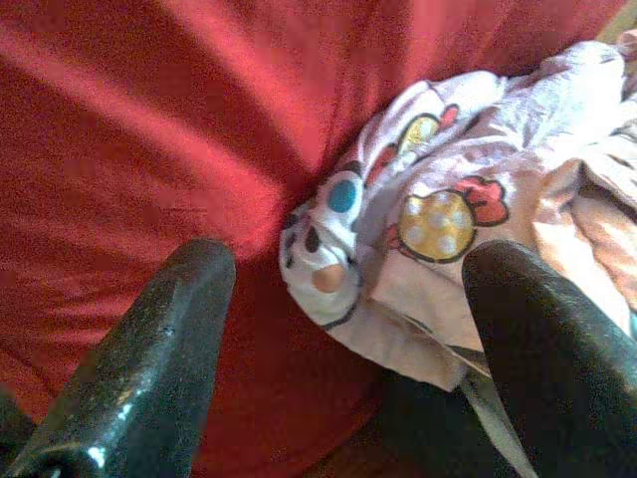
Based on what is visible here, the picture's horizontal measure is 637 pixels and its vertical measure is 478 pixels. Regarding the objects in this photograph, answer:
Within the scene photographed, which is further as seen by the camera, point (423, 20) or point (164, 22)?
point (423, 20)

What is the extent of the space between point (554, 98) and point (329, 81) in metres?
0.230

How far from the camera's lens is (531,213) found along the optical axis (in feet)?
0.885

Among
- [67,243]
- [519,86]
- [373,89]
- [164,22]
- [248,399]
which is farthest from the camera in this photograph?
[519,86]

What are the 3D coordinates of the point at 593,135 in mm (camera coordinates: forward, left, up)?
(316, -220, 81)

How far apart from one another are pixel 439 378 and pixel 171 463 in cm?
29.5

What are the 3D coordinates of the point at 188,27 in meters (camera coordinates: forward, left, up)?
(0.155, 0.051, 0.082)

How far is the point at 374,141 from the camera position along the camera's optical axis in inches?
12.29

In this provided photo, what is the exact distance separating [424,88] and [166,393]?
37.2 cm

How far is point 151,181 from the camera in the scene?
19.4cm

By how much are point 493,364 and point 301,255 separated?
216 mm

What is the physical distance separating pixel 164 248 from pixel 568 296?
8.23 inches

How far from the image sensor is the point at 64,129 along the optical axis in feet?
0.501

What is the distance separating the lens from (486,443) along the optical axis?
1.203 feet

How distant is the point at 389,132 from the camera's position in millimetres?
316

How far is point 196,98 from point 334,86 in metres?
0.115

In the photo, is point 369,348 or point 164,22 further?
point 369,348

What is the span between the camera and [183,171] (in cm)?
20.3

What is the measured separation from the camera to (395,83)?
34.0 cm

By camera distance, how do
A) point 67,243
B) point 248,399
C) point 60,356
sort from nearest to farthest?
point 67,243 → point 60,356 → point 248,399

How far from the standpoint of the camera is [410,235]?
0.290 m

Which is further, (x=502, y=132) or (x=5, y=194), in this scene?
(x=502, y=132)

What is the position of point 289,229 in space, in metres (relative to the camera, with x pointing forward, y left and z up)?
(0.314, 0.024, 0.006)
